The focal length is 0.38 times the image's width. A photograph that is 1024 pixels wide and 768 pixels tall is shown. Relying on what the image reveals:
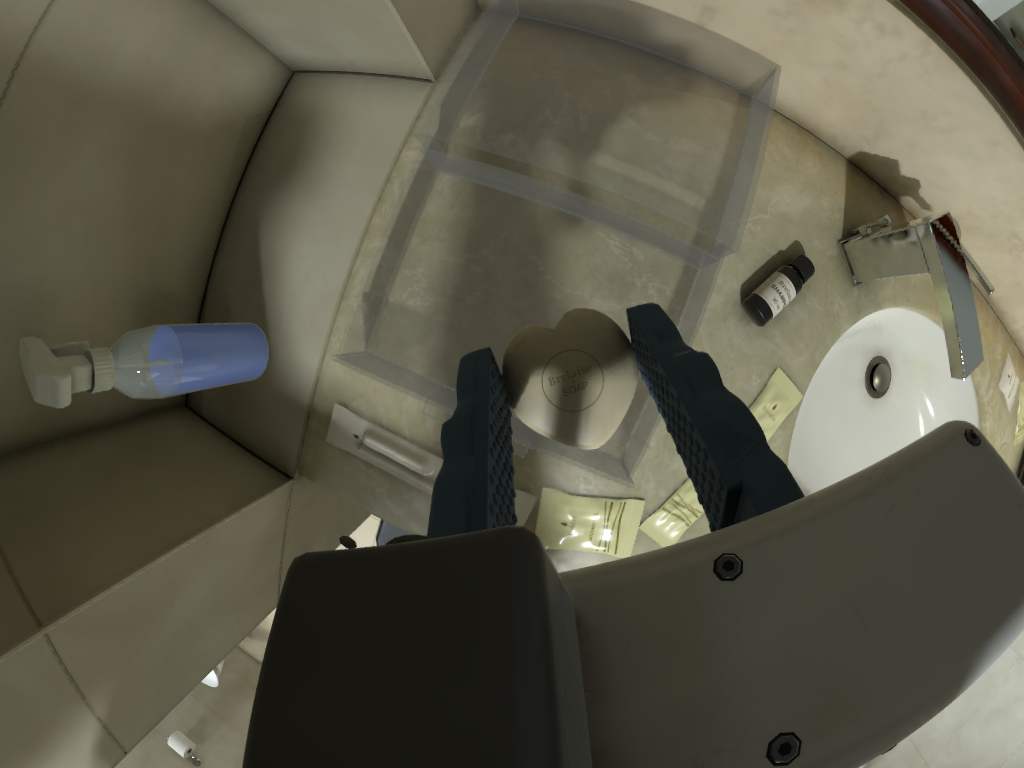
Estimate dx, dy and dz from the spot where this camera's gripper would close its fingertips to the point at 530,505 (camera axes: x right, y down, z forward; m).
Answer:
(0.021, 0.119, 0.223)

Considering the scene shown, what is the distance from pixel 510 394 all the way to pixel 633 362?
4.3 cm

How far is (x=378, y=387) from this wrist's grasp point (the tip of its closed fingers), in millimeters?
260

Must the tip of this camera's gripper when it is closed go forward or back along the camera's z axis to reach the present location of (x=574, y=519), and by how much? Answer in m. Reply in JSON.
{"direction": "forward", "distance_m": 0.216}

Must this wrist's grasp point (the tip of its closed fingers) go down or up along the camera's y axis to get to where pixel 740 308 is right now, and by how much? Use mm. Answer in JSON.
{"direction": "up", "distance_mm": 64}

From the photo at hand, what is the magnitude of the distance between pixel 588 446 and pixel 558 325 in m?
0.042

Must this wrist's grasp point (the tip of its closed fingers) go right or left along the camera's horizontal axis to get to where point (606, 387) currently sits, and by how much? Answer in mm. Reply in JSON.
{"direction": "right", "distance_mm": 35}

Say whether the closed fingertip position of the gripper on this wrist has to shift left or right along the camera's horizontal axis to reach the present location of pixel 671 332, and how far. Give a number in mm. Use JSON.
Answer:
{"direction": "right", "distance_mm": 49}

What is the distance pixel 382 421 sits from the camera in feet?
1.210

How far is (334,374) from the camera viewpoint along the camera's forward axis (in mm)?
369

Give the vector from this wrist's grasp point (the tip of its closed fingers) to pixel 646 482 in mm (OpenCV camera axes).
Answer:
(129, 97, 209)

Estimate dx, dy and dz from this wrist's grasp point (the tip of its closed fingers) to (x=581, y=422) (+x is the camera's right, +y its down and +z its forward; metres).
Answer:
(0.027, 0.018, -0.006)

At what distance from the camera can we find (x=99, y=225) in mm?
196

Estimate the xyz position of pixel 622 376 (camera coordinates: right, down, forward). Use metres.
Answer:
(0.037, -0.002, 0.127)

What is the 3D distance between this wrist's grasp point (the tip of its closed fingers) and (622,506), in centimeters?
26.5

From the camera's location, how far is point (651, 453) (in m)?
0.342

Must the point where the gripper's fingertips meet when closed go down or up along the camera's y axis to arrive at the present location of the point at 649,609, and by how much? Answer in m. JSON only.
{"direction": "down", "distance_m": 0.033}

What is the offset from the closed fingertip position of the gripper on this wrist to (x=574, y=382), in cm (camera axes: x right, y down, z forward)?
(2.4, 0.4, -0.7)

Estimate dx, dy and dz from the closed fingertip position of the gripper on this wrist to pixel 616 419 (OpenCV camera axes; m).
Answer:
(0.039, 0.017, -0.007)

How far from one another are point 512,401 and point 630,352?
0.043m
